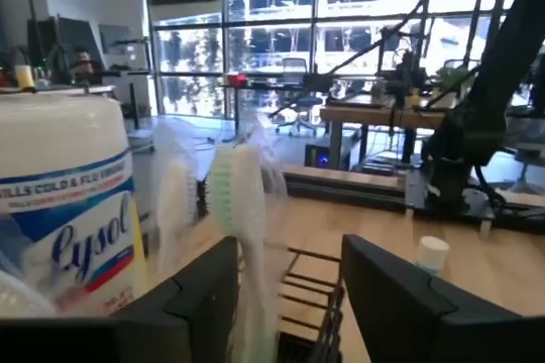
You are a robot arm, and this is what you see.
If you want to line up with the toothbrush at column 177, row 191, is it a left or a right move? left
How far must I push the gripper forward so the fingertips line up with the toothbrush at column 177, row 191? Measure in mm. 35 mm more.
